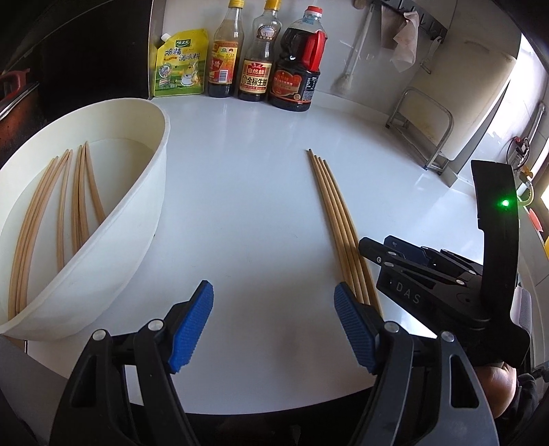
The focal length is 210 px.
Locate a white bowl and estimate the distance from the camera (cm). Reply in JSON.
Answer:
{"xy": [137, 219], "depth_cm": 10.8}

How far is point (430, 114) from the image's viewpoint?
1.186 ft

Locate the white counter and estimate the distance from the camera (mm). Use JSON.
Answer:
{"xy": [247, 191], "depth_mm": 226}

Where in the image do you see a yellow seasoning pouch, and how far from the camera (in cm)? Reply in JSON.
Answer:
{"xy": [178, 63], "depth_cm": 33.4}

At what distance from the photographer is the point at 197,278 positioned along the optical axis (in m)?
0.16

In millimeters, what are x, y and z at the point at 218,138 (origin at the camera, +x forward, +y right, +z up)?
(284, -83, 136)

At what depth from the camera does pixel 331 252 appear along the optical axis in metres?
0.20

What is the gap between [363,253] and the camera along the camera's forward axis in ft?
0.62

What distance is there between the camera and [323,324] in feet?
0.51

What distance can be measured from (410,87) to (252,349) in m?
0.69

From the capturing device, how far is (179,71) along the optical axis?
0.35 m

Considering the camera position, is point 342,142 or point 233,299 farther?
point 342,142

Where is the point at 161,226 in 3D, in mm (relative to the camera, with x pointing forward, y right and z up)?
(177, -105, 4)

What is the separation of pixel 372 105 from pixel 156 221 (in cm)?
62.3

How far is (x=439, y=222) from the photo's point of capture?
0.29 m

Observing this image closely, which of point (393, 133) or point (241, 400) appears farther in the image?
point (393, 133)

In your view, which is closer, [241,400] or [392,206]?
[241,400]

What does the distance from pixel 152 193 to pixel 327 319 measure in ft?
0.53

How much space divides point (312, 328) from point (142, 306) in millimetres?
134

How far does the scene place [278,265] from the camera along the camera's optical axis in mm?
179
